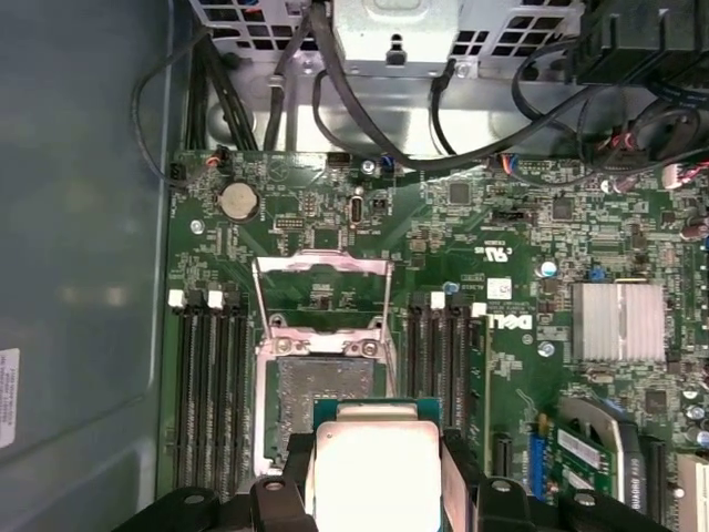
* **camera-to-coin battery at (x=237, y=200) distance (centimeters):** 24.0
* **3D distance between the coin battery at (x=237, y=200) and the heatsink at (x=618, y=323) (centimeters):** 21.4
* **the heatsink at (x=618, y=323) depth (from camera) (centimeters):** 23.0
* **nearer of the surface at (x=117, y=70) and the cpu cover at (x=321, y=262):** surface at (x=117, y=70)
